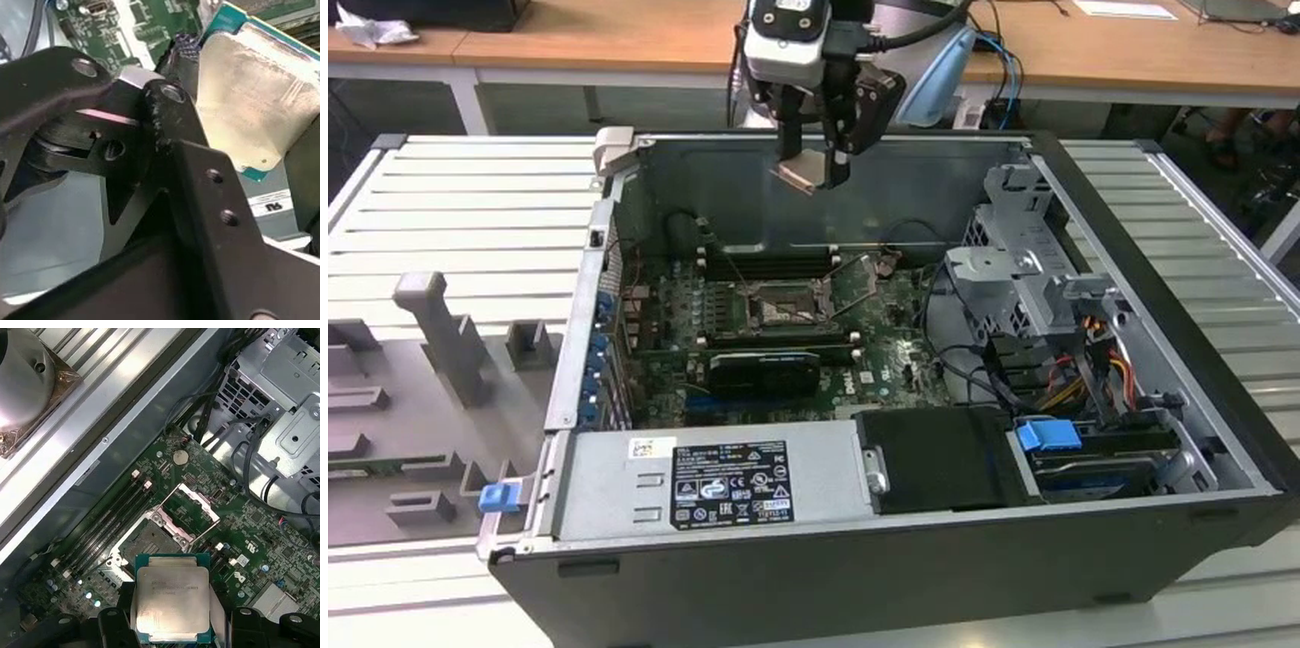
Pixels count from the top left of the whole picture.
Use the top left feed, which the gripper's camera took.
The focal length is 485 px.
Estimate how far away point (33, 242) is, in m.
0.308
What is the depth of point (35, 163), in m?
0.099
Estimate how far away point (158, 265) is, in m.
0.072
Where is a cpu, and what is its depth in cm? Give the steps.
Location: (261, 98)
Opposite edges: (198, 52), (305, 129)
Span in the image = √((305 - 198)² + (129 - 52)²) = 132 px
Actual span ≈ 4.0 cm
Distance from the camera = focal length × actual span / span in the image = 485 × 4.0 / 132 = 14.7 cm
